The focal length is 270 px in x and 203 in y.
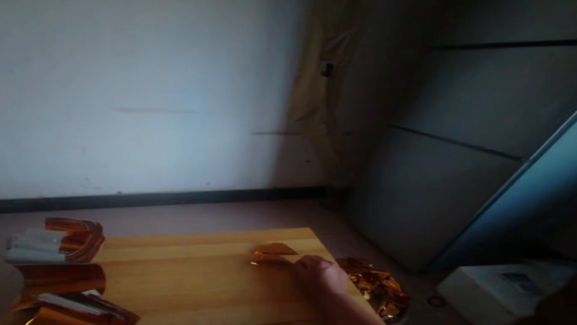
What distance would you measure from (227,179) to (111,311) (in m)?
1.380

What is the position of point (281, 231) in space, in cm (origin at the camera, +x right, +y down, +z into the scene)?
(-1.4, 22.5, 65.3)

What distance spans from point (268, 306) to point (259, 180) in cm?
137.2

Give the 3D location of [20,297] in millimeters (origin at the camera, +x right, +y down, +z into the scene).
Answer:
(-448, 289, 318)

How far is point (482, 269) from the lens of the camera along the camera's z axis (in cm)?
113.7

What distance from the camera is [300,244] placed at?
1.976 feet

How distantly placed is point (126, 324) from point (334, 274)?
34.4 centimetres

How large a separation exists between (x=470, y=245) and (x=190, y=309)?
3.925 feet

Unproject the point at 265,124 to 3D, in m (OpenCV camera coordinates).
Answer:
(-0.131, -0.260, 1.551)

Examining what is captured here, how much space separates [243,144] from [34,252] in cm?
128.1

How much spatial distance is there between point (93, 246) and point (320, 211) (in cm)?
136.7

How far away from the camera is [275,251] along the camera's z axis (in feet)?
1.825

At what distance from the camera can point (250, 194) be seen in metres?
1.807

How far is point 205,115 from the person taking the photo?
1400 millimetres

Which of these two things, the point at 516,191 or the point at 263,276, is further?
the point at 516,191

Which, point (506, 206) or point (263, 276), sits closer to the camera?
point (263, 276)

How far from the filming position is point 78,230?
16.83 inches

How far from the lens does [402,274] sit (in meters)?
1.238

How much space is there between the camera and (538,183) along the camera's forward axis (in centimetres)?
103.8

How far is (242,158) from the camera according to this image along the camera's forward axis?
1.620 meters
